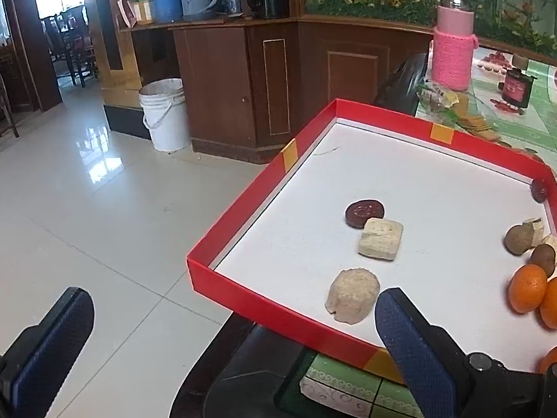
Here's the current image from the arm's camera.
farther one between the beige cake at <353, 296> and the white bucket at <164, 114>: white bucket
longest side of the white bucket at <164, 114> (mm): 450
